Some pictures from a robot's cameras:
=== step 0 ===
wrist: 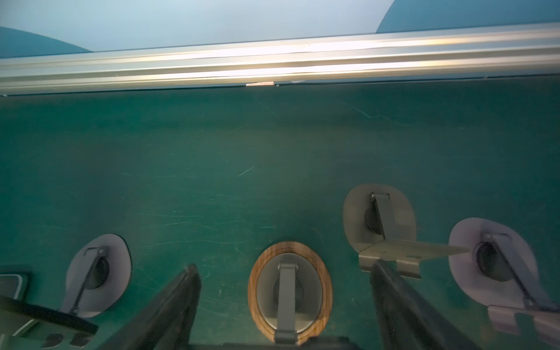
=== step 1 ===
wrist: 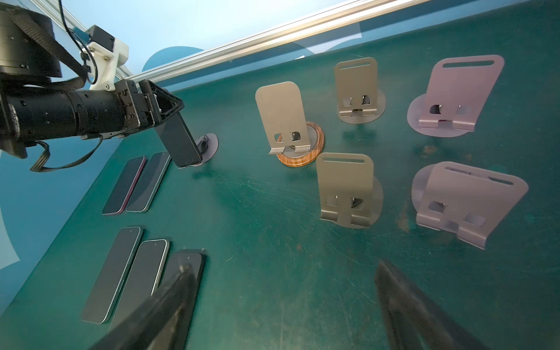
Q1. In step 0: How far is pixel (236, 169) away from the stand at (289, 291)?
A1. Around 0.154 m

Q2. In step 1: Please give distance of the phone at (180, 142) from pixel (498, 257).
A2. Around 0.480 m

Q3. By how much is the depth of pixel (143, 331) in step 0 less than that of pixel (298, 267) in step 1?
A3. 0.194 m

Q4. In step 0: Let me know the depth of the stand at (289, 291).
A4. Around 0.188 m

